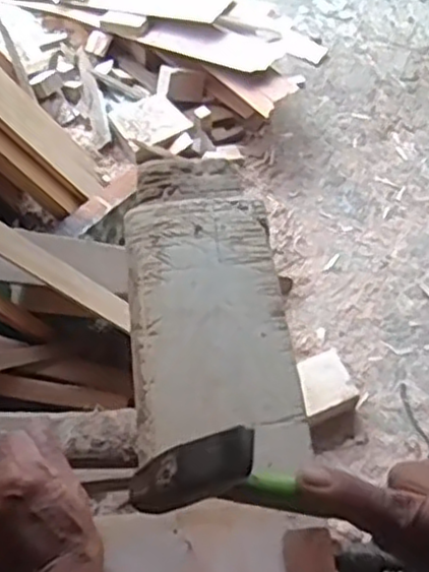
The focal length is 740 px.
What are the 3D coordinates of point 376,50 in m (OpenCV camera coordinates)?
(0.386, -0.560, 1.742)

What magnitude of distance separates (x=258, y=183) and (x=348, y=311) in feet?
1.061

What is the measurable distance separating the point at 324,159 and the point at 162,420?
1.083 meters

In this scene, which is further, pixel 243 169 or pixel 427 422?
pixel 243 169

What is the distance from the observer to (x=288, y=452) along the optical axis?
617 mm

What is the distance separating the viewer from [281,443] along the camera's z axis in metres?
0.620

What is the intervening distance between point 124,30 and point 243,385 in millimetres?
1215

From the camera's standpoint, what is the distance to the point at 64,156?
55.27 inches

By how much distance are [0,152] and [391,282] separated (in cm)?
78.3

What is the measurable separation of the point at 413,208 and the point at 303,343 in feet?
1.296

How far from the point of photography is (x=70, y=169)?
55.32 inches

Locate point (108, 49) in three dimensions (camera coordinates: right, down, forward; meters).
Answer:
(-0.246, -0.549, 1.673)

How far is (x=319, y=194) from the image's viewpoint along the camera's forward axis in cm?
156.2

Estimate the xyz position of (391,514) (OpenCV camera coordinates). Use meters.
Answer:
(0.075, 0.097, 0.336)

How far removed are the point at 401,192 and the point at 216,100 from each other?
44.1 centimetres

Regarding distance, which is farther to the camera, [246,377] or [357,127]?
[357,127]

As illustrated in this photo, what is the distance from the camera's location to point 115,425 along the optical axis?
2.408ft

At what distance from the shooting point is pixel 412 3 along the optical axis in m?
1.808

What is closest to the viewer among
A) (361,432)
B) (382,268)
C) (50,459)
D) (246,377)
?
(50,459)

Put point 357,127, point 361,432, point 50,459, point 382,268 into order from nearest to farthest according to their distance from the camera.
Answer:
point 50,459 → point 361,432 → point 382,268 → point 357,127

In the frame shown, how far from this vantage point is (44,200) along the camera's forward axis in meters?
1.284

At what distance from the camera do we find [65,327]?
4.271 ft

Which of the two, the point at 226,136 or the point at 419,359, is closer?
the point at 419,359
